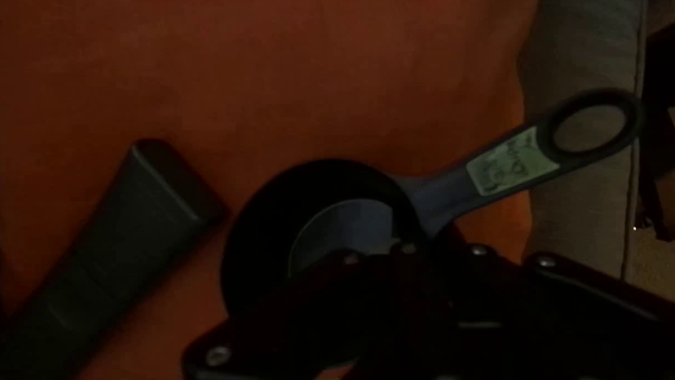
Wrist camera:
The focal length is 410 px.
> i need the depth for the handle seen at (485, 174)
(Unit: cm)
~14.8 cm
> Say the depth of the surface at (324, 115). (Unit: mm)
~219 mm
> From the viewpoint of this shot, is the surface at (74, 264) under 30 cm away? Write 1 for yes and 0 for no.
1
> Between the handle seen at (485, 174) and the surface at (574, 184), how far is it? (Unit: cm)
~25.5 cm
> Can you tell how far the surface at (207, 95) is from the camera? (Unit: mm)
~210 mm
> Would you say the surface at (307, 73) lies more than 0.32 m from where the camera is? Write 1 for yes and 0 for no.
0
